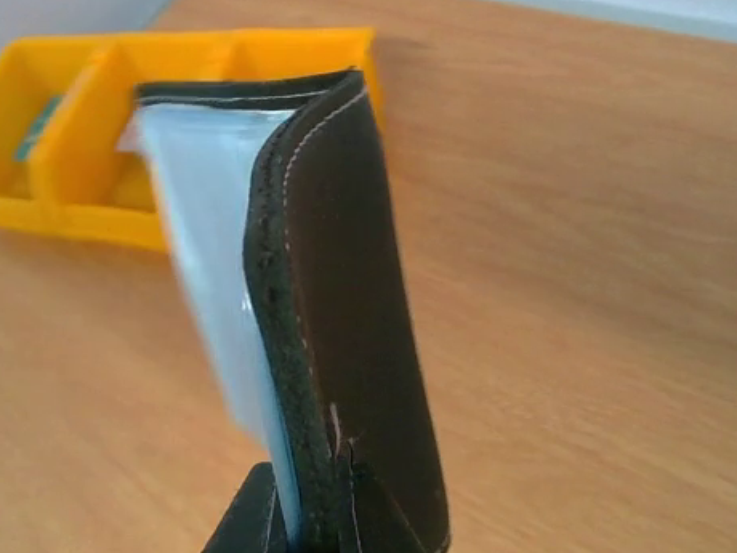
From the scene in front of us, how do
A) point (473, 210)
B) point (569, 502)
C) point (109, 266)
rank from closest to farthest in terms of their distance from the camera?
point (569, 502)
point (473, 210)
point (109, 266)

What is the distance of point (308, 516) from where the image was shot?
0.245ft

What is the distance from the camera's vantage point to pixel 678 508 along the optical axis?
13.26 inches

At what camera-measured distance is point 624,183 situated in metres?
0.439

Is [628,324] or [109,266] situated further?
[109,266]

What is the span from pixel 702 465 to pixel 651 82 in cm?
27.5

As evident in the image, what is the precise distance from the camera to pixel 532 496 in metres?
0.352

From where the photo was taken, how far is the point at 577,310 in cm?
40.0

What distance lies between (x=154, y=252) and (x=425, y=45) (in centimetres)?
28.8

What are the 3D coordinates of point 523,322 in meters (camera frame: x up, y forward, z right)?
(-0.029, 0.404, 0.095)

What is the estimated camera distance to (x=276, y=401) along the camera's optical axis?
77 mm

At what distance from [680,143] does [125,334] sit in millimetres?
415

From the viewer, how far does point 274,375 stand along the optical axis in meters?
0.076

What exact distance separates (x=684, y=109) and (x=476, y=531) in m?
0.321

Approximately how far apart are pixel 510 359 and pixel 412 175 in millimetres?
161

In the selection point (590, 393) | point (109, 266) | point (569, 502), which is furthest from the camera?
point (109, 266)

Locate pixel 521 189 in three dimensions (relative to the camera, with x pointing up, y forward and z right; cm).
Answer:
(6.1, 45.2, 10.6)

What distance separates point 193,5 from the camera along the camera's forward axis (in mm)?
653

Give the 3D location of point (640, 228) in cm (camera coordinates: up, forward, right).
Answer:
(3.1, 41.9, 17.2)

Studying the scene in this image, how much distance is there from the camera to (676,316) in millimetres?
386

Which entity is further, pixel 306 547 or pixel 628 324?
pixel 628 324

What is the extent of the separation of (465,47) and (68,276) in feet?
1.254
